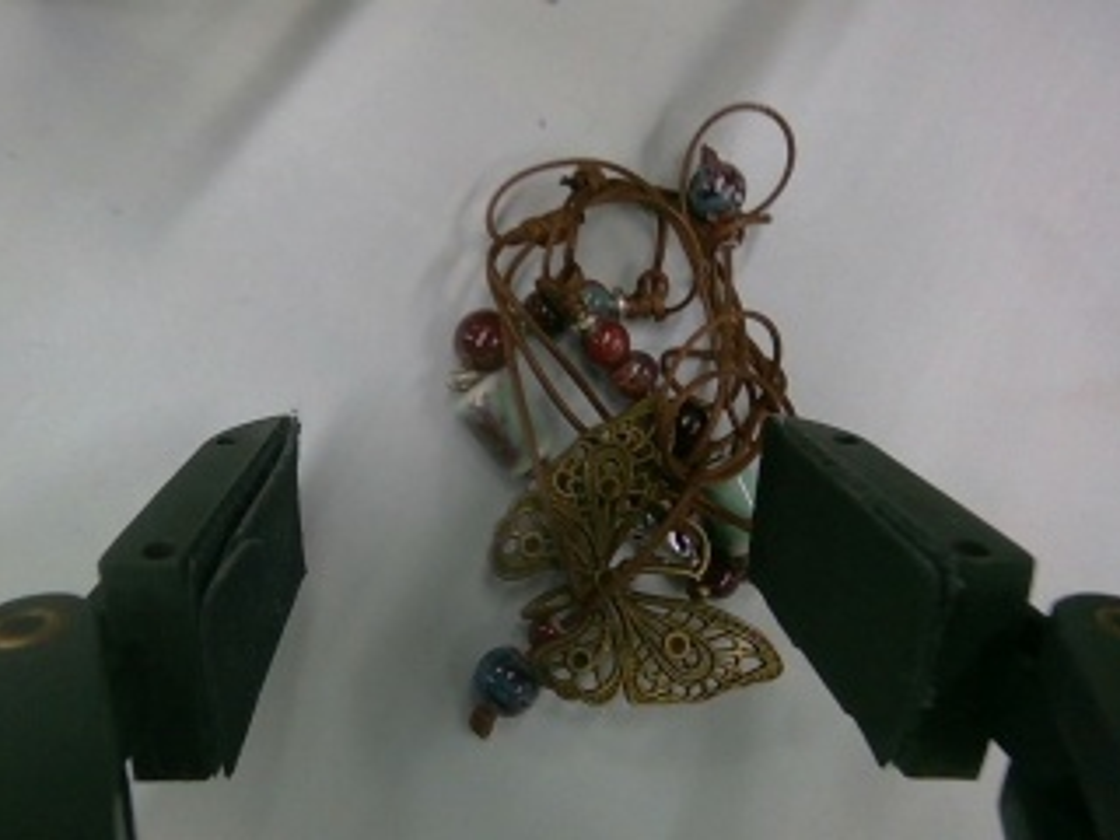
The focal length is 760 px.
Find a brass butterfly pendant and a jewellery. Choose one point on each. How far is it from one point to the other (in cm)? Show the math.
Brass butterfly pendant: pixel (642, 638), depth ≈ 11.7 cm
Jewellery: pixel (621, 526), depth ≈ 12.0 cm
Difference across the image ≈ 1.7 cm
Depth difference = 12.0 - 11.7 = 0.3 cm
Total distance = sqrt(difference across the image^2 + depth difference^2) = sqrt(1.7^2 + 0.3^2) = 1.7 cm
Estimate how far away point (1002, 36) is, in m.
0.16
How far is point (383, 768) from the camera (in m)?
0.12
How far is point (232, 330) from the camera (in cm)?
12.4
